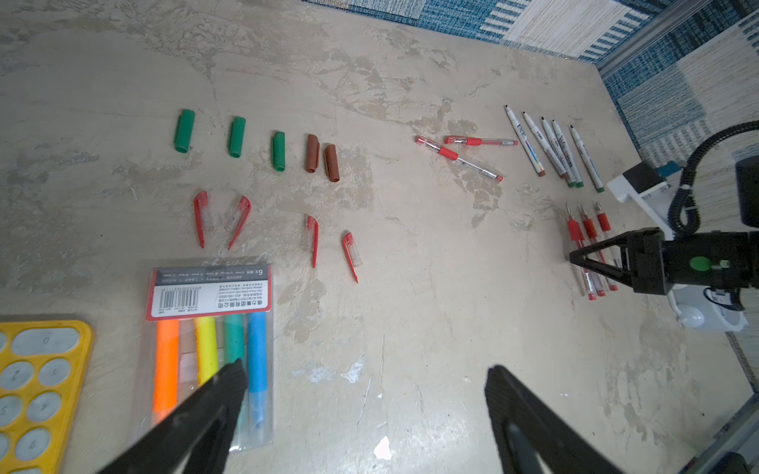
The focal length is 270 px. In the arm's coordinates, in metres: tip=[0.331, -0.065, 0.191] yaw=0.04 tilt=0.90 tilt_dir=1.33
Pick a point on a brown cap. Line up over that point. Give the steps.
Brown cap: at (330, 153)
Going straight down, the gripper lands at: (306, 357)
Error right in the picture ≈ 0.010 m
Error up in the picture ≈ 0.205 m
Picture right, in the arm's axes = (cos(yaw), sin(yaw)) = (cos(0.04), sin(0.04)) = (0.999, 0.040)
Picture up, in the arm's axes = (-sin(yaw), cos(yaw)) = (-0.040, 0.999)
Move = error right · picture right + error up · picture up = 0.010 · (0.999, 0.040) + 0.205 · (-0.040, 0.999) = (0.002, 0.205) m
Target = tip + move = (0.331, -0.065) + (0.002, 0.205) = (0.333, 0.140) m
Length of the move = √(0.002² + 0.205²) = 0.205 m
Lined up already (within 0.02 m)? 0.205 ≥ 0.02, so no
